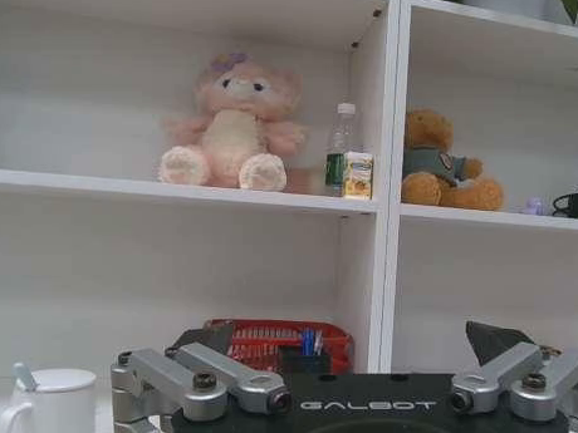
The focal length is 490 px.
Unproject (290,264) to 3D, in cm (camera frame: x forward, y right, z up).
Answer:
(97.7, 0.5, -9.4)

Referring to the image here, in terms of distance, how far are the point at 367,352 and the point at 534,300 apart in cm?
51.8

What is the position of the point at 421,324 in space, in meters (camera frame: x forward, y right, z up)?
(1.017, 0.280, -0.227)

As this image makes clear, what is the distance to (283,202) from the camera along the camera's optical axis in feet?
2.43

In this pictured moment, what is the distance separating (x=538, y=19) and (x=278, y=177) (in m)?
0.53

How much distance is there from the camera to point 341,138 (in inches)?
33.81

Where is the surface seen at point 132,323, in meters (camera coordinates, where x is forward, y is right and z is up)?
(0.930, -0.286, -0.197)

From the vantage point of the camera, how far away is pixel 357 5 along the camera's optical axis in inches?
31.67

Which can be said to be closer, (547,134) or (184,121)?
(184,121)

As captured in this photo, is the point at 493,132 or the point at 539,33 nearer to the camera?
the point at 539,33

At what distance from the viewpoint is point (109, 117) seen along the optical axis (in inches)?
36.92

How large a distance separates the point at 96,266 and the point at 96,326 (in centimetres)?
11.0

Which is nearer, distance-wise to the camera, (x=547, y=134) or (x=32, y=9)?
(x=32, y=9)

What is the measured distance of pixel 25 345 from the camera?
2.963 feet

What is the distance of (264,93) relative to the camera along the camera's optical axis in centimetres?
87.3

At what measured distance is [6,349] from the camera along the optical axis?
2.948 feet

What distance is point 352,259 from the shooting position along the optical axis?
0.88m

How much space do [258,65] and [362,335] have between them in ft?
1.67

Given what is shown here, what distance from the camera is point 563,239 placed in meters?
1.07

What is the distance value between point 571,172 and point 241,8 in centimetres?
80.3

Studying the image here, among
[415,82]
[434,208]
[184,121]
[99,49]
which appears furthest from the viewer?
[415,82]

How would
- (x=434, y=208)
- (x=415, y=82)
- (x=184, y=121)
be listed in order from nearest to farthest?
(x=434, y=208) → (x=184, y=121) → (x=415, y=82)

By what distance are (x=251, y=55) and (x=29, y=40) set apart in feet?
1.31
